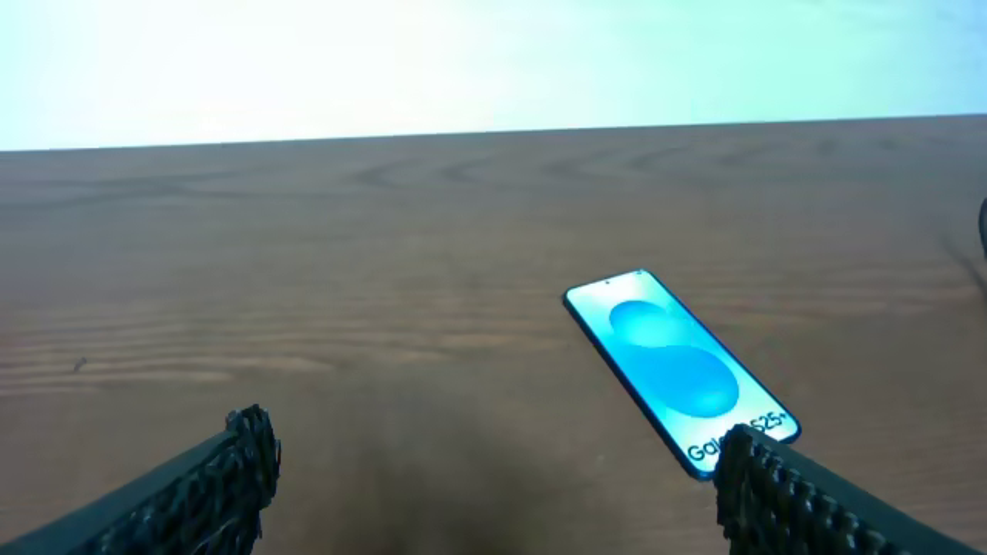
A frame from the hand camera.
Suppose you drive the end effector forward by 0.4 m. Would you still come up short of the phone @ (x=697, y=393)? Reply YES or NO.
NO

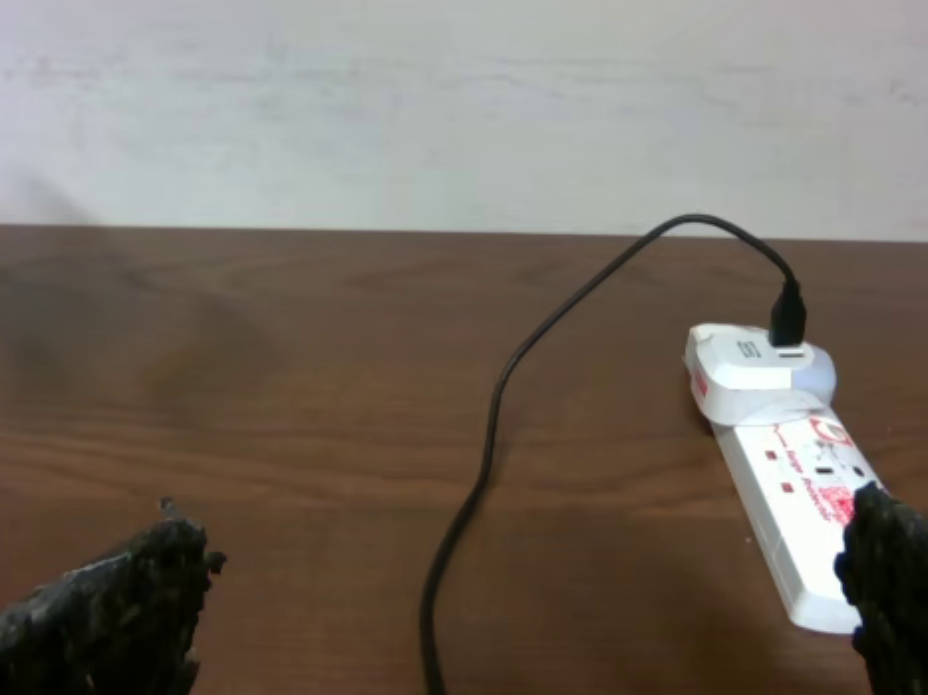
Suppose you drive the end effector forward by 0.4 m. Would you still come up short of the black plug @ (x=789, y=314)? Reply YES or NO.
NO

